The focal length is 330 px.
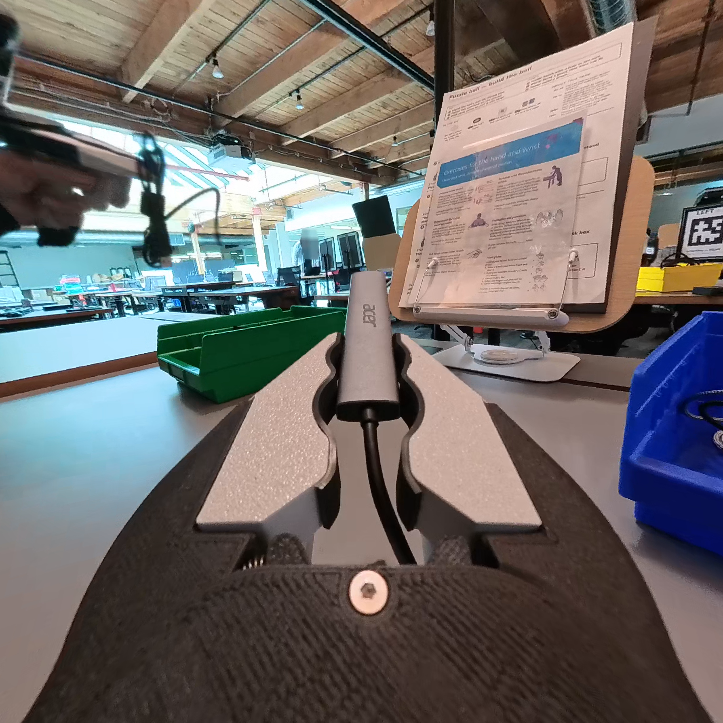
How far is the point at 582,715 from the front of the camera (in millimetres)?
38

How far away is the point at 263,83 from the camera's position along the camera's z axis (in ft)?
14.127

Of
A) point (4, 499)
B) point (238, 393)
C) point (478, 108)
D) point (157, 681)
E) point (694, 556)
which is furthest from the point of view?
point (478, 108)

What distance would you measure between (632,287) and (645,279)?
1.485 metres

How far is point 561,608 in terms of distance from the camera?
0.155 feet

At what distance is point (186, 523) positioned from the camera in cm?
6.3

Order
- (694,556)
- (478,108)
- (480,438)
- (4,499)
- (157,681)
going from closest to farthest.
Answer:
(157,681), (480,438), (694,556), (4,499), (478,108)

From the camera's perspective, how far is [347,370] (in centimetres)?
12.0

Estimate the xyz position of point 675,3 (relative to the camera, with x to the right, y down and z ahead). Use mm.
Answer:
(3321, -3774, 3405)

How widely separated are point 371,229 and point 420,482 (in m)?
2.279

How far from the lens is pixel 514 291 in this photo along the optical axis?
0.440 metres

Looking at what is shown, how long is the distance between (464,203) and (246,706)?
59.9 cm

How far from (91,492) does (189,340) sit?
14.25 inches

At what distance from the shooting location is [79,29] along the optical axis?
3.448 metres

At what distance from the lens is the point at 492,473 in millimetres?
72

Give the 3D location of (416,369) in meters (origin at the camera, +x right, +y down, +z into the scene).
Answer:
(0.018, 0.003, 0.107)

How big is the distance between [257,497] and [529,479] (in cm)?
5.8

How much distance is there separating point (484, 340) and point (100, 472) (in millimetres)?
3629

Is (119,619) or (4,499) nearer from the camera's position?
(119,619)

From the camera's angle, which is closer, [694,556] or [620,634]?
[620,634]

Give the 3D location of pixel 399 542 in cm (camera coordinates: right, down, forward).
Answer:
(1.1, 5.3, 9.5)

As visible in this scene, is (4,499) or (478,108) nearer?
(4,499)

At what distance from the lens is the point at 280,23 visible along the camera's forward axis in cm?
351.3
